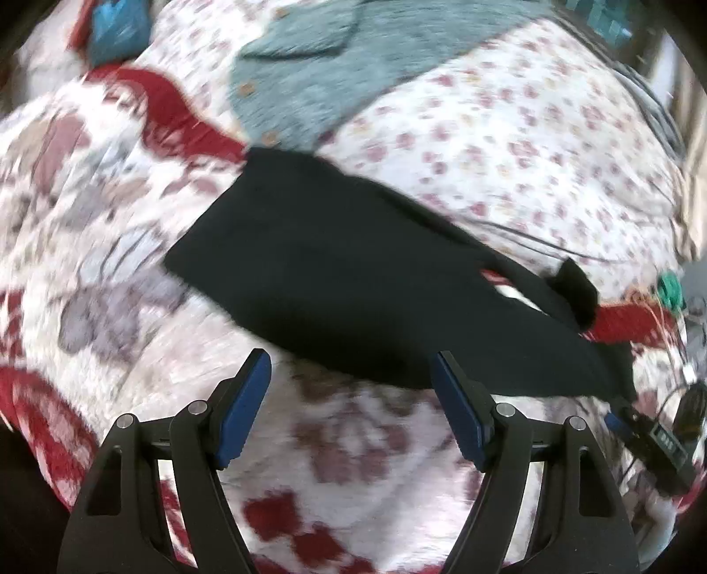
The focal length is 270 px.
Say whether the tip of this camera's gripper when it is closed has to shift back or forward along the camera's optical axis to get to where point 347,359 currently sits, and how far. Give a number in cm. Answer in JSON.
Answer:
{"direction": "forward", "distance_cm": 2.8}

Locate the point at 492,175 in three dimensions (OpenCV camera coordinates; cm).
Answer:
(22.8, -18.2, 36.6)

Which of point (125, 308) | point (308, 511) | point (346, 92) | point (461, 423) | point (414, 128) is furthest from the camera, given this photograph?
point (414, 128)

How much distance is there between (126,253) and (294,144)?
11.68 inches

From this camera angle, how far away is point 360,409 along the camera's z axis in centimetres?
14.5

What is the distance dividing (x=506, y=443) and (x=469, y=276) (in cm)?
21.0

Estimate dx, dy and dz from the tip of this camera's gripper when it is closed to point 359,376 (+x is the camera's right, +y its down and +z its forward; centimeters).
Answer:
(0.6, 1.8, 2.7)

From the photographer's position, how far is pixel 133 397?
0.105m

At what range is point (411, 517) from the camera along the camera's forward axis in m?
0.111

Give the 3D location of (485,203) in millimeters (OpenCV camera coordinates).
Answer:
(215, -135, 379)

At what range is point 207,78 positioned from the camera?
34.3cm

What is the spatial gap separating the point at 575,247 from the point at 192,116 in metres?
0.738

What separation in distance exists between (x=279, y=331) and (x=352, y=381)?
0.053 meters

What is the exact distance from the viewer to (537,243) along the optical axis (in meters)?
0.387

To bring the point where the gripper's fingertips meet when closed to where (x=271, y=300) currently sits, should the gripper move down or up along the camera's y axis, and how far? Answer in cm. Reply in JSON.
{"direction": "up", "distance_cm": 2.8}

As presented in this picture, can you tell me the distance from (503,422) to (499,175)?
1.388 feet

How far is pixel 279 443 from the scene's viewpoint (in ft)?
0.397

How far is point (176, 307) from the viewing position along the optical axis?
0.144m

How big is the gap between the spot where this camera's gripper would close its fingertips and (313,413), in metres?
0.039

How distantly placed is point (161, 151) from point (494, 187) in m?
0.525

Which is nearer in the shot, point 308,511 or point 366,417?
point 308,511

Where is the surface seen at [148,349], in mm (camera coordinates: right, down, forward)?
(-115, 35, 121)

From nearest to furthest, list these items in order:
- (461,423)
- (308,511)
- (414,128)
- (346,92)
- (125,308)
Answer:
(461,423) → (308,511) → (125,308) → (346,92) → (414,128)

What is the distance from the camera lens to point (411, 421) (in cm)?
14.8

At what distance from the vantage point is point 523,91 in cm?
31.3

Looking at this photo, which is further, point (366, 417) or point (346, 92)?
point (346, 92)

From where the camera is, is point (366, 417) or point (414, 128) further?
point (414, 128)
